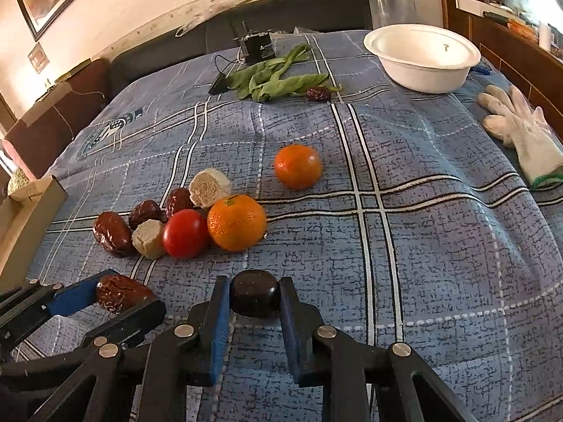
The real-world distance between the white bowl near (x=432, y=60) and the red tomato near (x=185, y=238) is approximately 36.2 cm.
Checking the white bowl against the red tomato, the one with less depth is the red tomato.
The breadth of the orange fruit near (x=235, y=219) is about 3.4 cm.
